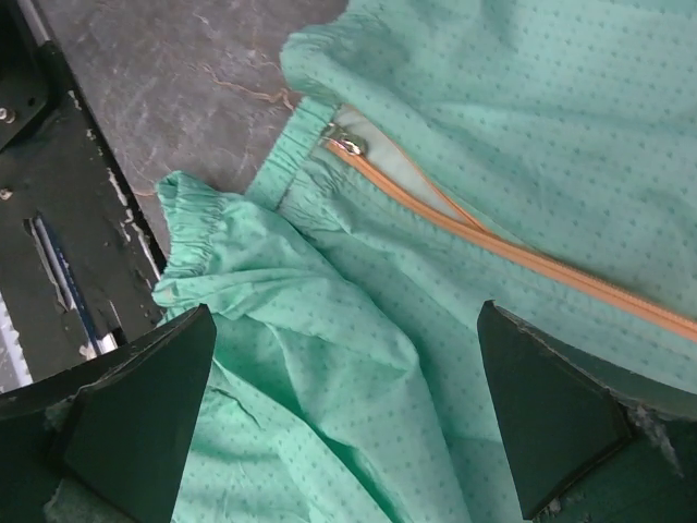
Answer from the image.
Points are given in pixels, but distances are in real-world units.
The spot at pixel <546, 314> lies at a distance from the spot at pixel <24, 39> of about 38 centimetres.
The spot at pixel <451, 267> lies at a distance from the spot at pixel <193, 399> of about 12 centimetres.
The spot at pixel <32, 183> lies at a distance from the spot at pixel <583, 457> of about 35 centimetres.
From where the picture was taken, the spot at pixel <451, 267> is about 20 centimetres away.
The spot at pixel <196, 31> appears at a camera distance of 28 centimetres.
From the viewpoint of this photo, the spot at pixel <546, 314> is 18 centimetres away.
